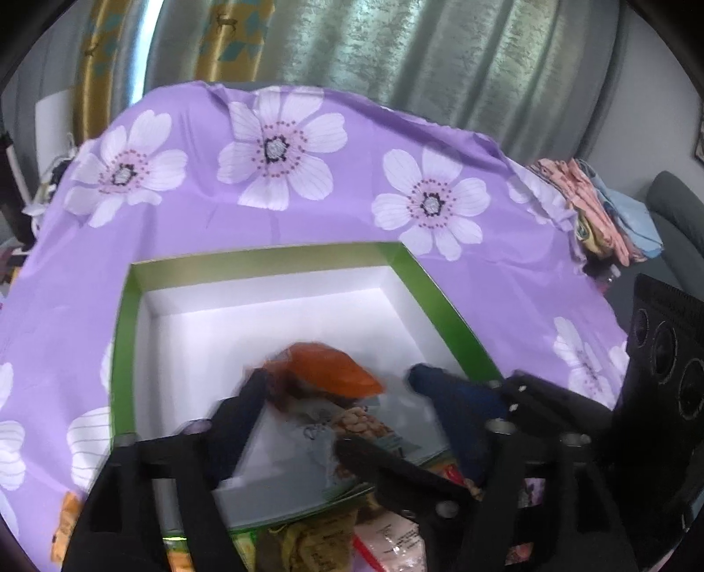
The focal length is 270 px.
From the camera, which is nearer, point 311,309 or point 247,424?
point 247,424

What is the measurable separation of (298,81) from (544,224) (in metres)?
0.78

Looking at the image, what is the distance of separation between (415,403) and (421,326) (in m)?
0.08

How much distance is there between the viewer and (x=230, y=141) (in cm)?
35.4

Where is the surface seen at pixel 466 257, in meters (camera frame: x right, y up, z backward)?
(0.204, 0.076, -0.439)

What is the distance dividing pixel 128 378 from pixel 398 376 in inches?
9.07

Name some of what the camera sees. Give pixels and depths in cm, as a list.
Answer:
- box (282, 259): 23.9 cm

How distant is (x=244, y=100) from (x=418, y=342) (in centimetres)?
42.5

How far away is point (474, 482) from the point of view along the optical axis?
65 mm

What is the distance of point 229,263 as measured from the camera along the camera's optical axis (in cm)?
21.8

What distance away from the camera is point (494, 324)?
0.34 meters

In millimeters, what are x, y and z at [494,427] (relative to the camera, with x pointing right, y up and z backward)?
(46, -40, -71)

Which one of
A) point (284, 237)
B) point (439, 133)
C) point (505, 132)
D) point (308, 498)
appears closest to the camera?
point (308, 498)

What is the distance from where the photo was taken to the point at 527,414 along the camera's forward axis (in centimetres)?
10.3

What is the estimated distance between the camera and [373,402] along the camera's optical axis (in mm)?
224

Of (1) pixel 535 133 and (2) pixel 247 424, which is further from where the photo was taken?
(1) pixel 535 133

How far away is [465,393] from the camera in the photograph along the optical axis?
0.368 feet

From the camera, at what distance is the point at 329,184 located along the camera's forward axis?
435mm
